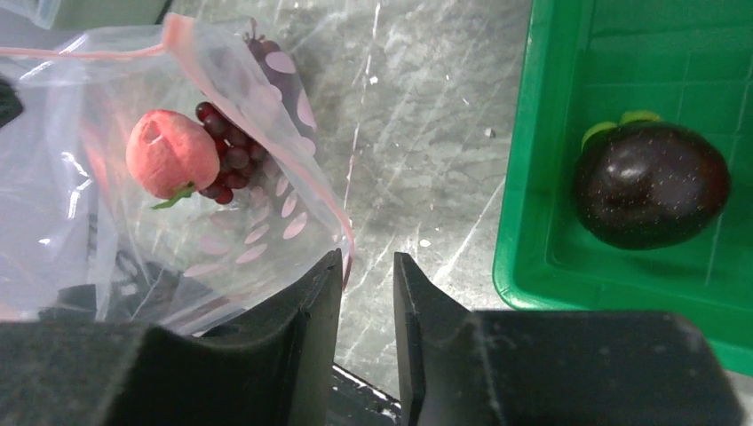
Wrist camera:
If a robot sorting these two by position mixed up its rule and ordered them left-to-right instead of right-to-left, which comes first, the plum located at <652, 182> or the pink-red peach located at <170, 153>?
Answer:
The pink-red peach
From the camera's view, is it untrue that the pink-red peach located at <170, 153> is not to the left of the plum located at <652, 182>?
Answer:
Yes
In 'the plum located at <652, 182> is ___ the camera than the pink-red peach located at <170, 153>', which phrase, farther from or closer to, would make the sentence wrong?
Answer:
Farther from
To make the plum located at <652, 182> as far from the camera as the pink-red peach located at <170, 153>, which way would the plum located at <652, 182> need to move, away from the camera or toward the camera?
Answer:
Away from the camera
